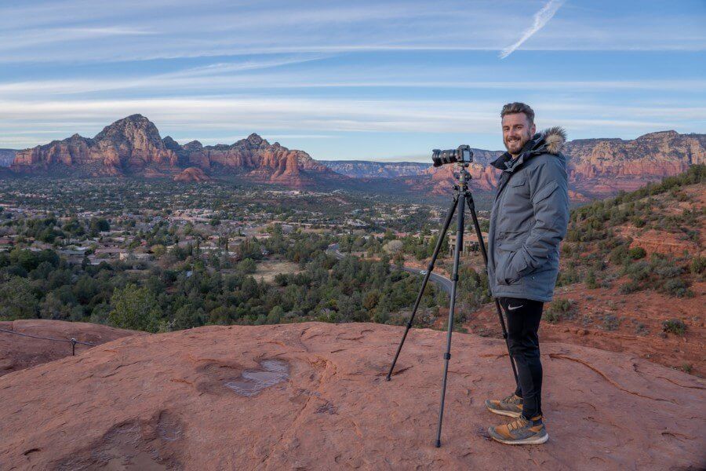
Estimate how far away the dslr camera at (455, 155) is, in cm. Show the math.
Endpoints: (431, 156), (473, 154)
Actual size ~ 35.7 cm
Size in the image = sqrt((473 - 431)**2 + (156 - 154)**2) = 42 px
Focal length ~ 420 px
Depth = focal length * actual size / size in the image = 420 * 35.7 / 42 = 357.0 cm
